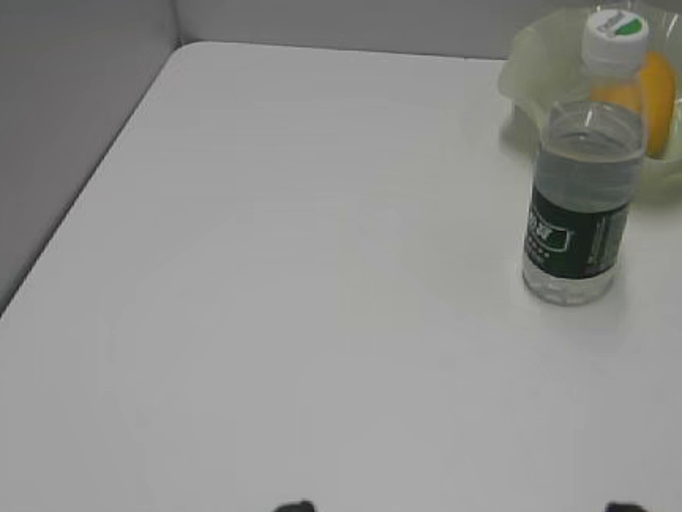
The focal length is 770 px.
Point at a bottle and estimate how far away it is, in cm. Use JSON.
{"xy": [591, 150], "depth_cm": 40.7}
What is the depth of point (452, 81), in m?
0.668
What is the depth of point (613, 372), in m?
0.450
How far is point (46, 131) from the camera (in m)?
0.520
